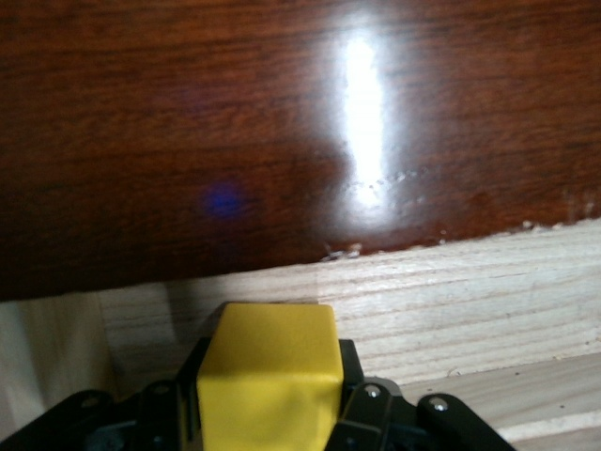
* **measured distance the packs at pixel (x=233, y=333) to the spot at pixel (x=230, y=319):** Not in the image
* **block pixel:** (x=269, y=377)
